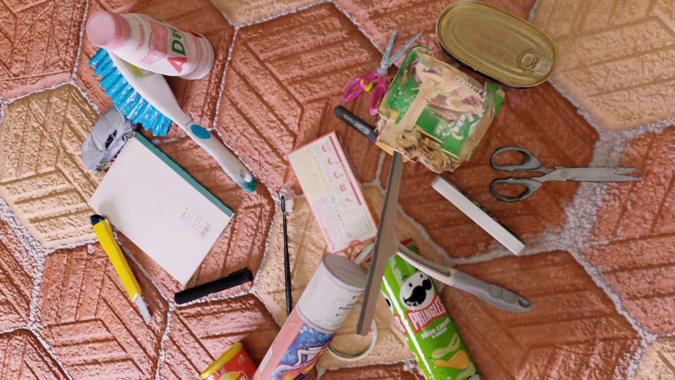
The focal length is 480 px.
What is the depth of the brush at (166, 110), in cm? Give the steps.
Edges: (93, 71), (250, 173)
Physical span across the view ≈ 26.2 cm
Apparent span = √((250 - 93)² + (173 - 71)²) = 187 px
Distance from the camera = focal length × physical span / apparent span = 480 × 26.2 / 187 = 67.3 cm
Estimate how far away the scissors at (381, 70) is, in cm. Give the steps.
Edges: (418, 32), (371, 115)
Physical span across the view ≈ 12.0 cm
Apparent span = √((418 - 371)² + (115 - 32)²) = 95 px
Distance from the camera = focal length × physical span / apparent span = 480 × 12.0 / 95 = 60.6 cm
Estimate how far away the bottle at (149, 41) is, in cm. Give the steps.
Edges: (87, 21), (212, 66)
Physical span across the view ≈ 16.9 cm
Apparent span = √((212 - 87)² + (66 - 21)²) = 133 px
Distance from the camera = focal length × physical span / apparent span = 480 × 16.9 / 133 = 61.0 cm
